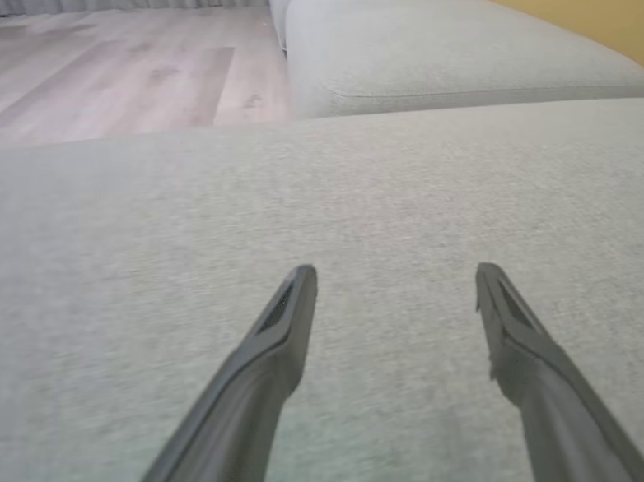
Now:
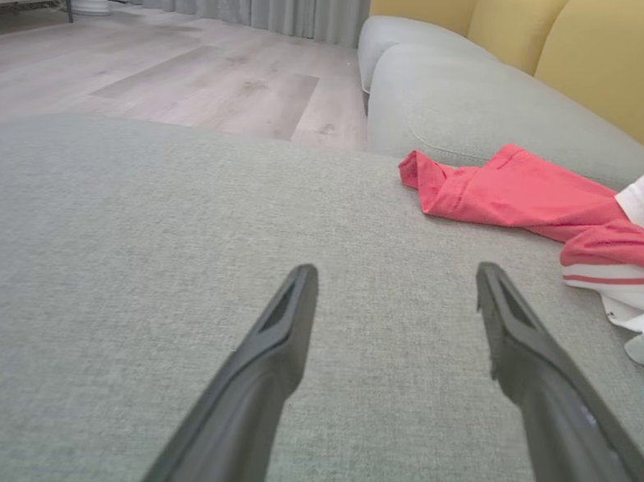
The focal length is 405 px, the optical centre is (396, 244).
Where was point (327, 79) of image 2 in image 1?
[244, 46]
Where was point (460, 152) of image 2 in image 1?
[381, 94]
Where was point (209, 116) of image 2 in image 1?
[118, 119]
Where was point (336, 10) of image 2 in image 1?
out of view
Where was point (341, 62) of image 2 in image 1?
[256, 23]
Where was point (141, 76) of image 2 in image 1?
[35, 93]
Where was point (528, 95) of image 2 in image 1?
[452, 10]
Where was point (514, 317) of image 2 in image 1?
on the gripper
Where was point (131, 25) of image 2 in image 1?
[16, 40]
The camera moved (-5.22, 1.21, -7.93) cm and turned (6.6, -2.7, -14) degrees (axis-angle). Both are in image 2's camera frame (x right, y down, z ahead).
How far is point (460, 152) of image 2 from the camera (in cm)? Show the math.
Match in image 1: (381, 94)
Lens distortion: small
Without the rotation = (381, 94) rotated by (-6.6, 2.7, 14) degrees = (430, 148)
Disparity in x = 430 − 460 = -30 px
Pixels from centre = 430 − 396 = 34 px
Depth = (focal length × move right − pixels from centre × move ahead) ÷ disparity = (405 × (-5.22) − 34 × (-7.93)) ÷ (-30) = (-2114.1 − (-269.62)) ÷ (-30) = -1844.48 ÷ (-30) = 61.5 cm
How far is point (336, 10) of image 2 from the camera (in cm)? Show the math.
Match in image 1: out of view, so can't triangulate
Depth ≈ 322.6 cm
